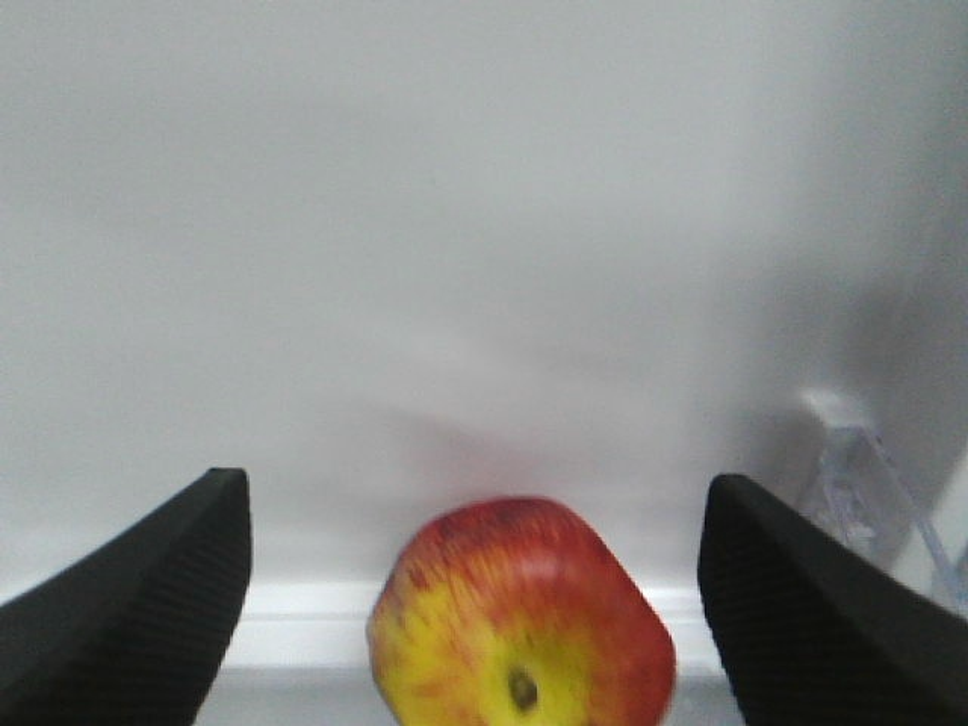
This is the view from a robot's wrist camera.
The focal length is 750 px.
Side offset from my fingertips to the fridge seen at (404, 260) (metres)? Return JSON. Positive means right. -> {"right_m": -0.021}
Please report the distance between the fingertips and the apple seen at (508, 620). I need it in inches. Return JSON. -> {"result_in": 2.3}
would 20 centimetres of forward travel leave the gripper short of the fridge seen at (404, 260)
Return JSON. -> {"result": false}
